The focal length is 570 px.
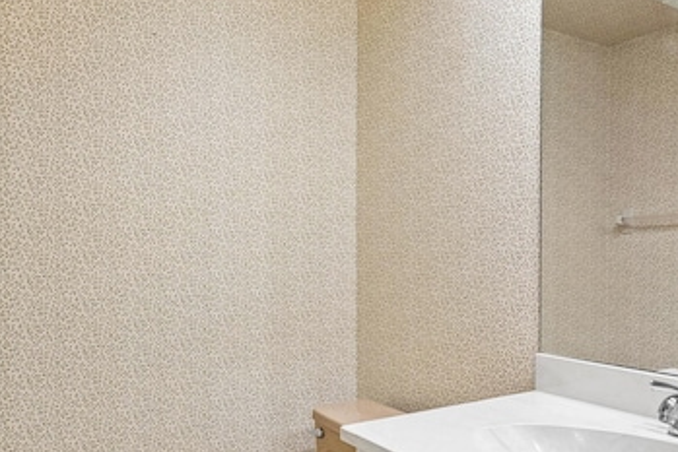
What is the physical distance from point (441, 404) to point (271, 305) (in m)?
0.66

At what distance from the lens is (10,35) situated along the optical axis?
1671 mm

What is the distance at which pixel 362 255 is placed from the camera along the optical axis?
211cm

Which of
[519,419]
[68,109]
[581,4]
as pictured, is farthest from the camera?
[68,109]

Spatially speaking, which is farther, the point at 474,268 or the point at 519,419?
the point at 474,268

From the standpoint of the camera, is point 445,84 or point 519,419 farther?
point 445,84

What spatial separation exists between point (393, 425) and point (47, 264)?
1.10m

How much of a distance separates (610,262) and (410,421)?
2.03ft

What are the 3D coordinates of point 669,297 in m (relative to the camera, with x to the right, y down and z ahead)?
(0.72, 0.16, 1.21)

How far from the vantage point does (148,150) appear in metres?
1.81

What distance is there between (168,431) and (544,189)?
133 centimetres

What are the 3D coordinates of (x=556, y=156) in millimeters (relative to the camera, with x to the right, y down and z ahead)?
(563, -176, 1480)

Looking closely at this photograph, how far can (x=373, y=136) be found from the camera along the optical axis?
6.84 feet

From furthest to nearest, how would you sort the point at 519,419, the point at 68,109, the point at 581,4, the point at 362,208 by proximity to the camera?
the point at 362,208 → the point at 68,109 → the point at 581,4 → the point at 519,419

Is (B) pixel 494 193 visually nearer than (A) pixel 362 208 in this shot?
Yes

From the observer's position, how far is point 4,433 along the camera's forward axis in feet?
5.12

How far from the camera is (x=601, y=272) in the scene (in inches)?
54.0

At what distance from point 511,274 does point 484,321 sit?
16cm

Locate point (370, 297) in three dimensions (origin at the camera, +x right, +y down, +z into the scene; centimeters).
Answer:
(11, 26, 205)

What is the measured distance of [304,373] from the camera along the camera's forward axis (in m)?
1.99

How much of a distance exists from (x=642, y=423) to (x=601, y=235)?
0.45 m

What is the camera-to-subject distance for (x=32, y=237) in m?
1.64

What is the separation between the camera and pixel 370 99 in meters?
2.12
